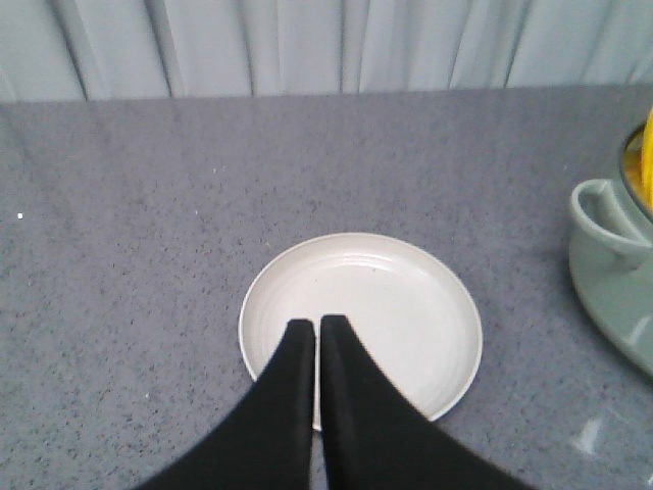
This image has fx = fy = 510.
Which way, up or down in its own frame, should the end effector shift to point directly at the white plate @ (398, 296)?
Down
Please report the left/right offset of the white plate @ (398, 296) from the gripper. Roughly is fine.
Right 8 cm
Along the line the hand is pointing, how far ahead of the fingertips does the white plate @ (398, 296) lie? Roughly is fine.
30 cm
